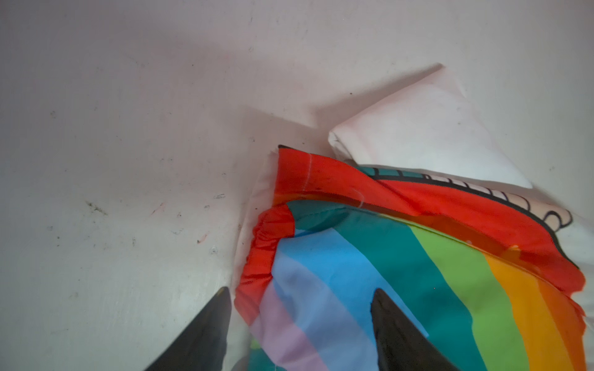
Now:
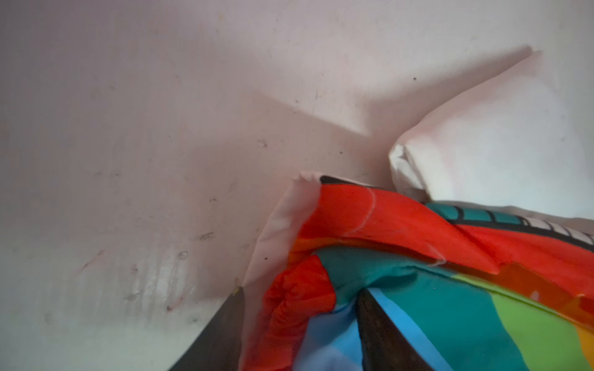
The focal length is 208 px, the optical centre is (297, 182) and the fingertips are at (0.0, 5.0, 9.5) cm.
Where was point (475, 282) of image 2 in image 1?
[396, 218]
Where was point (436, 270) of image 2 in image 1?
[365, 209]
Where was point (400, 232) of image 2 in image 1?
[330, 180]
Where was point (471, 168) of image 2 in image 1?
[381, 143]
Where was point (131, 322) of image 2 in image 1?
[178, 249]
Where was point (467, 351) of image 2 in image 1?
[400, 271]
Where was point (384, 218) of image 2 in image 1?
[318, 171]
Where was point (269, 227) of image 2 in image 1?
[256, 187]
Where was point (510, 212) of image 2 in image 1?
[418, 172]
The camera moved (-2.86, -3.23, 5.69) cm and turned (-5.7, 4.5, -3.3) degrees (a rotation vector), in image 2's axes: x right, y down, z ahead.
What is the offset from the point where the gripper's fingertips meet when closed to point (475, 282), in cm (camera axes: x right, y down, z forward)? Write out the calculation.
Same point in image 1: (396, 218)
Lens distortion: small
With the camera's turn undone = (396, 218) rotated by (5.7, -4.5, 3.3) degrees = (374, 201)
Shift in x = 374 - 475 = -101 px
Pixels from centre = 374 - 297 = 77 px
Depth = (focal length × move right - pixels from centre × move ahead) / shift = (208 × (-2.86) - 77 × 5.69) / (-101) = (-594.88 - 438.13) / (-101) = -1033.01 / (-101) = 10.2 cm
Right of the camera ≈ 8.8 cm
Down from the camera ≈ 4.6 cm
From the fingertips = (right, down, depth) - fingertips = (8.8, 4.6, 10.2) - (0.0, 5.0, 9.5) = (8.8, -0.4, 0.7) cm
Between the fingers? no
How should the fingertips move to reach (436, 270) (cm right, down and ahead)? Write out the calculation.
Same point in image 1: (365, 209)
Lens distortion: small
With the camera's turn undone = (365, 209) rotated by (5.7, -4.5, 3.3) degrees = (346, 191)
Shift in x = 346 - 436 = -90 px
Pixels from centre = 346 - 297 = 49 px
Depth = (focal length × move right - pixels from centre × move ahead) / shift = (208 × (-2.86) - 49 × 5.69) / (-90) = (-594.88 - 278.81) / (-90) = -873.69 / (-90) = 9.7 cm
Right of the camera ≈ 6.5 cm
Down from the camera ≈ 3.8 cm
From the fingertips = (right, down, depth) - fingertips = (6.5, 3.8, 9.7) - (0.0, 5.0, 9.5) = (6.5, -1.2, 0.2) cm
Between the fingers? no
